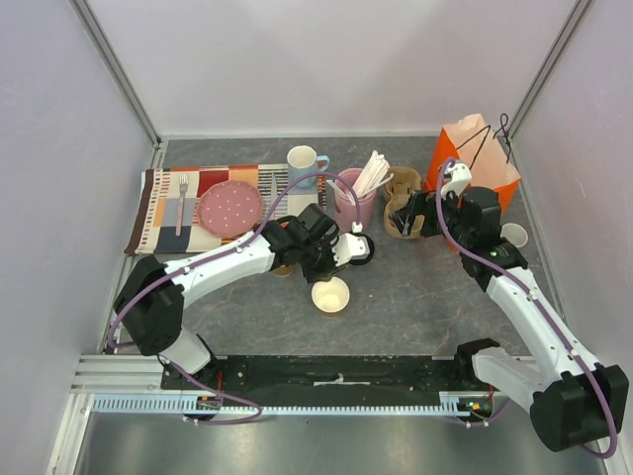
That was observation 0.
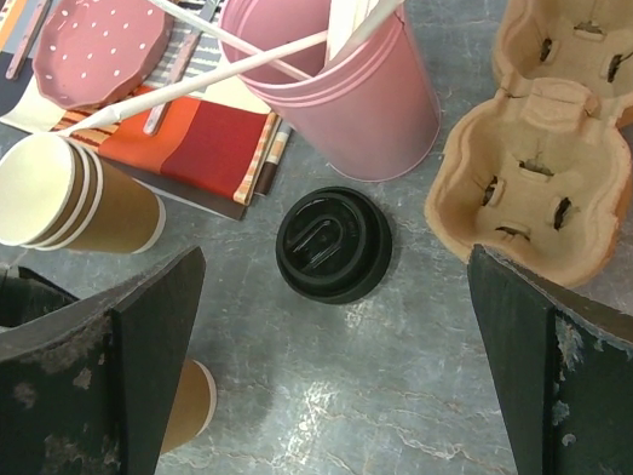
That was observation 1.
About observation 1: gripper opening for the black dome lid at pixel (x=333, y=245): 9 centimetres.
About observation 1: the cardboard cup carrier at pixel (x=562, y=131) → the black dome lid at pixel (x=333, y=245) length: 17 centimetres.
